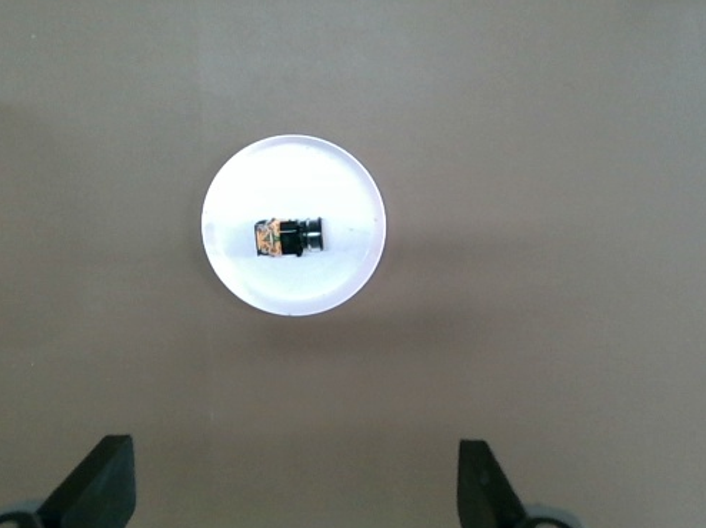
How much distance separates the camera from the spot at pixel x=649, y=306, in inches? Close to 24.2 in.
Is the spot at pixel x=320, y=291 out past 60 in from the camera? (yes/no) No.
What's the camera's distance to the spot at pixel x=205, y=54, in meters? Maybe 0.530 m.
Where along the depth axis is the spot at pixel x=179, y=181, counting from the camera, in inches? The camera is 21.9 in from the spot at pixel x=179, y=181.
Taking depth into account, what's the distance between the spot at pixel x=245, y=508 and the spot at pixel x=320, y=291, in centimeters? My estimate is 27.8 cm.
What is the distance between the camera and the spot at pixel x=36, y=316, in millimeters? Maybe 580 mm.
